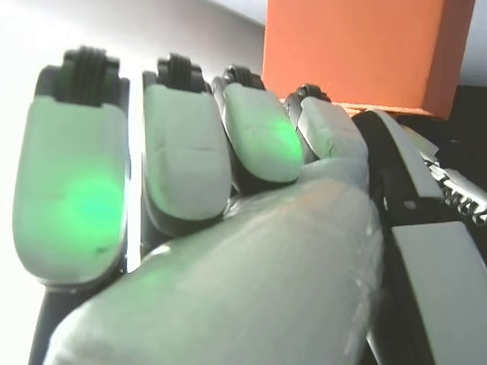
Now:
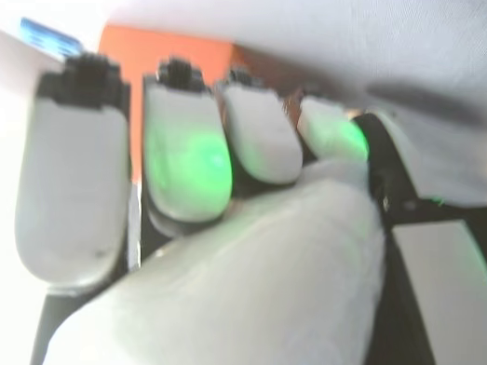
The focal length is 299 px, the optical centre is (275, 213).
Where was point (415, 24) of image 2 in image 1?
out of view
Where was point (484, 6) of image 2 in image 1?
out of view
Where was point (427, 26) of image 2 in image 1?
out of view
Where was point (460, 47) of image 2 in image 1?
out of view
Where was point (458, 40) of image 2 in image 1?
out of view
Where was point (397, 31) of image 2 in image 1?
out of view
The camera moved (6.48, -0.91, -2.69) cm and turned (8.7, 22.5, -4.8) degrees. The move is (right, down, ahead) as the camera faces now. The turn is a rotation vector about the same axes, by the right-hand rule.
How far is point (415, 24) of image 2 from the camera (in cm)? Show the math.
In image 1: out of view, so can't triangulate
Depth ≈ 11.5 cm
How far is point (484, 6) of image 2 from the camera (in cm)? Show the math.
In image 1: out of view, so can't triangulate
Depth ≈ 9.8 cm
